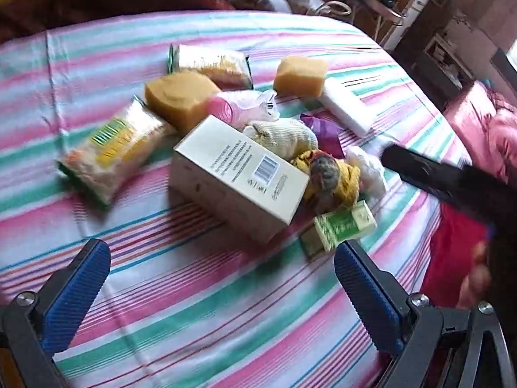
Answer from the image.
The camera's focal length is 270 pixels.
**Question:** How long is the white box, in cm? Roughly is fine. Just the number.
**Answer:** 10

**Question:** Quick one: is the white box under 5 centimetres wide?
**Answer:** no

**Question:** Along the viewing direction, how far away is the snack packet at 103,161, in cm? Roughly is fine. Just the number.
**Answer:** 20

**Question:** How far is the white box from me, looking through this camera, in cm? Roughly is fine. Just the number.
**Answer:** 19

